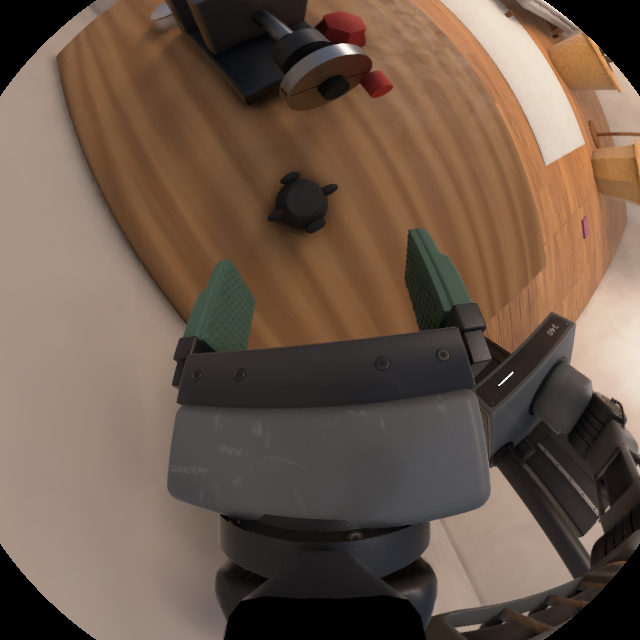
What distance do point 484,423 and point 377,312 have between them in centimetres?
33.4

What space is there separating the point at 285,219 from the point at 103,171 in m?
0.270

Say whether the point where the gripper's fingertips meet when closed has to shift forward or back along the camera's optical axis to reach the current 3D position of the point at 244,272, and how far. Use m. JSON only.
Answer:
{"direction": "forward", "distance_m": 0.124}

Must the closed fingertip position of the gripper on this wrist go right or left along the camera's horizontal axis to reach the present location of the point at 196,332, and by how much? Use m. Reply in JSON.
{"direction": "left", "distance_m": 0.055}

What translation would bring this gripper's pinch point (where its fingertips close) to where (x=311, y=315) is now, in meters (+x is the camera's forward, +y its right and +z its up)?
(0.155, -0.011, -0.024)

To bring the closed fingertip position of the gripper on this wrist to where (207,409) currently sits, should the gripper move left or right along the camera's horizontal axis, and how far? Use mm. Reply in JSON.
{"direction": "left", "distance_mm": 36}

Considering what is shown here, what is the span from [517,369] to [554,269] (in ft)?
6.954

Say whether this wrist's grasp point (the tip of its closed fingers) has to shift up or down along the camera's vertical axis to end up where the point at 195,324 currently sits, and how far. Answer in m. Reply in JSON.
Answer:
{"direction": "down", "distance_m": 0.031}

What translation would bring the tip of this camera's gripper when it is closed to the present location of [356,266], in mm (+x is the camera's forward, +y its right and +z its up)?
(141, 42, 33)

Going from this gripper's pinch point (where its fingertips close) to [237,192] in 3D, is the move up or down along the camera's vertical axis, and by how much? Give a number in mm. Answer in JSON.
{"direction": "up", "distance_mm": 109}

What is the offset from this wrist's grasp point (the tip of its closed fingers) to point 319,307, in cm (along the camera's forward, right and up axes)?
(15.2, -0.2, -1.4)

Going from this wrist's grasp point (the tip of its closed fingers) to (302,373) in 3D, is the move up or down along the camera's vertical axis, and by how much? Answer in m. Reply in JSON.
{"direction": "down", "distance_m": 0.044}

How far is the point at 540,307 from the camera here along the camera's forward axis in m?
1.470

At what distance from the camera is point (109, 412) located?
0.110 m

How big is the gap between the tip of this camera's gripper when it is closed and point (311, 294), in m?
0.146

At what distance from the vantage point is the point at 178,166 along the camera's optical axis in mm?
194

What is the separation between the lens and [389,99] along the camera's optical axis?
193 millimetres

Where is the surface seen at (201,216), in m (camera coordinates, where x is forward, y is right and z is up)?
(0.222, -0.132, 0.115)

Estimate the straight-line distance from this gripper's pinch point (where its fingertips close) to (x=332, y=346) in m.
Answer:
0.070

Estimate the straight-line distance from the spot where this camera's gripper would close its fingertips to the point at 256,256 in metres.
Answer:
0.146
